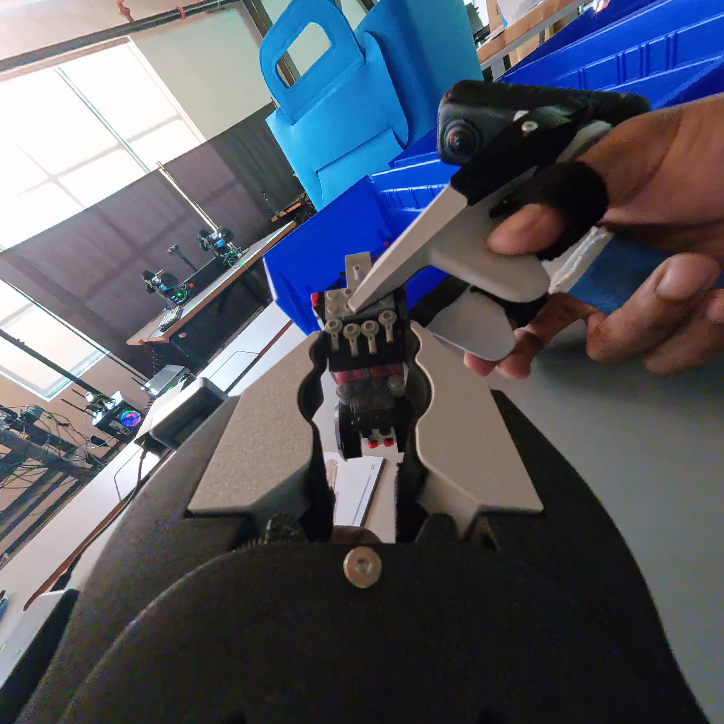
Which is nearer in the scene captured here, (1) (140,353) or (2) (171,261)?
(1) (140,353)

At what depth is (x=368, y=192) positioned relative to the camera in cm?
49.0

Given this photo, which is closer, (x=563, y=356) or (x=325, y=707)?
(x=325, y=707)

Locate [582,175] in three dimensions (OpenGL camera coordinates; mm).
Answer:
(82, 69, -113)

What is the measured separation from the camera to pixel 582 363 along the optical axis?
18.5cm

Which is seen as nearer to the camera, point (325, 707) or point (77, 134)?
point (325, 707)

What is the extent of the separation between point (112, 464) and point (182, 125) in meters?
4.514

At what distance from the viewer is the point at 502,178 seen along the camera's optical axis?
125 mm

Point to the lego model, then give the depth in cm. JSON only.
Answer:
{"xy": [364, 352], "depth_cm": 13.3}

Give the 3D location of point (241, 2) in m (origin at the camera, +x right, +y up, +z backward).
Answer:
(-1.505, 4.496, -3.794)

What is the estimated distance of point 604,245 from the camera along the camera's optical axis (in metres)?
0.135

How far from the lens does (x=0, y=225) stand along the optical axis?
103.10 inches

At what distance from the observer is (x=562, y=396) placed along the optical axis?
17.7 centimetres

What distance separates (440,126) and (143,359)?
11.700 feet

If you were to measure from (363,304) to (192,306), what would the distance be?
212.7 cm

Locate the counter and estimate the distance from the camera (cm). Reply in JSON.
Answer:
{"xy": [626, 450], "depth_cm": 14.3}

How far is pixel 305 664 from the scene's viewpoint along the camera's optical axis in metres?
0.041

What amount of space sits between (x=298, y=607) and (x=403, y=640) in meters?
0.016

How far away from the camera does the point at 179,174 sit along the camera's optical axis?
336.0cm
